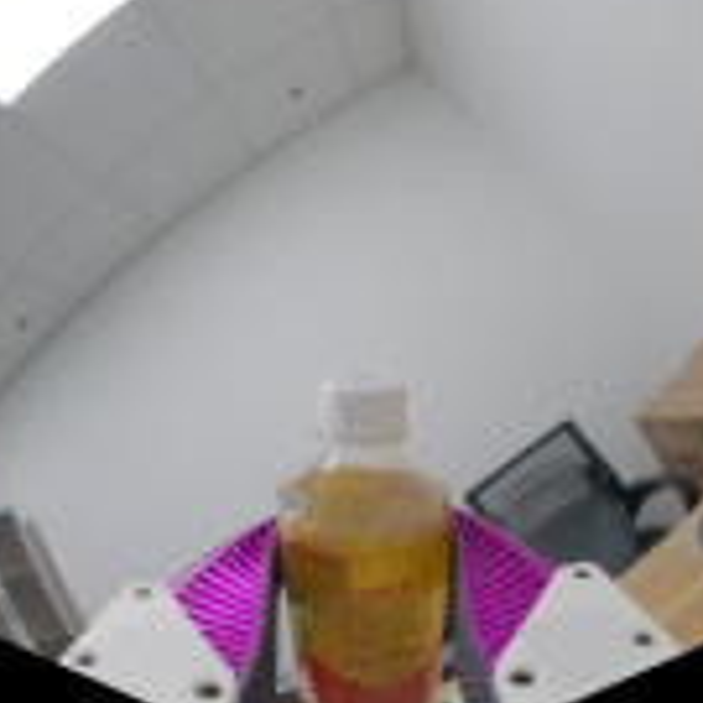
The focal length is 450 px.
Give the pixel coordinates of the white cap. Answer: [367, 413]
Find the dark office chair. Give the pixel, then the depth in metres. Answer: [554, 492], 1.3 metres
